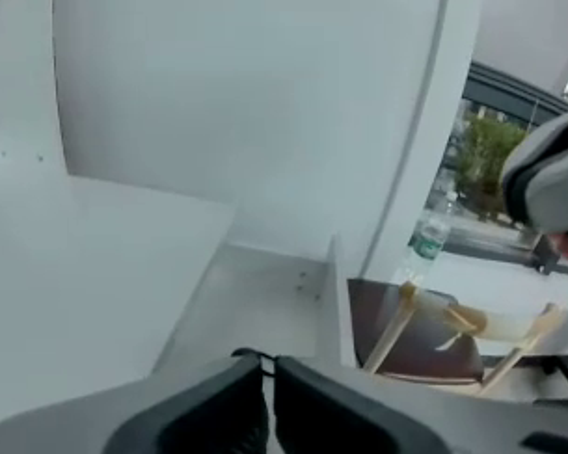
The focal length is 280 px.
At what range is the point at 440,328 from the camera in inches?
28.65

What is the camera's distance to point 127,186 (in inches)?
18.09

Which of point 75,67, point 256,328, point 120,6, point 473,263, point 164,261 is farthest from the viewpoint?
point 473,263

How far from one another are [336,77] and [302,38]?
124 mm

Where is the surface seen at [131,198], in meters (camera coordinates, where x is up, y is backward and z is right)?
(0.048, -0.428, -0.254)

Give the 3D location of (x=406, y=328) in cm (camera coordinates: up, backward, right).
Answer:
(-27.6, -71.5, 33.5)

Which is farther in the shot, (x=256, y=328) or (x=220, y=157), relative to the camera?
(x=220, y=157)

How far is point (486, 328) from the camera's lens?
1.325 feet

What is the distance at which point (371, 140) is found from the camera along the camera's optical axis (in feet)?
2.31

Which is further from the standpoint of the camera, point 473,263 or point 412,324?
point 473,263

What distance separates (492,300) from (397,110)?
0.83m

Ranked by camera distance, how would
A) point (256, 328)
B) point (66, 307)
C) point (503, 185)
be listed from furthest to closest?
point (256, 328)
point (66, 307)
point (503, 185)

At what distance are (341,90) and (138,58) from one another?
0.54 meters

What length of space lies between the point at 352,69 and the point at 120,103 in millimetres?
641

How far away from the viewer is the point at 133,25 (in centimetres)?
57.9

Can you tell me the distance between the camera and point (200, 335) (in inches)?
14.90

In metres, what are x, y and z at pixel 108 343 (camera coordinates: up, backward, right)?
(-0.103, -0.210, -0.151)

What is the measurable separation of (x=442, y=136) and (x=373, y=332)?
55.4 cm

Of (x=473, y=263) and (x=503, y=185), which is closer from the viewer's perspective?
(x=503, y=185)

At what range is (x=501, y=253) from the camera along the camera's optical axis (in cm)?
115.2

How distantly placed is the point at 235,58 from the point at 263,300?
0.57 m

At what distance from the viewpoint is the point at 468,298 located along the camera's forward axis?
3.103 feet

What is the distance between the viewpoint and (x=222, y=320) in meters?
0.41
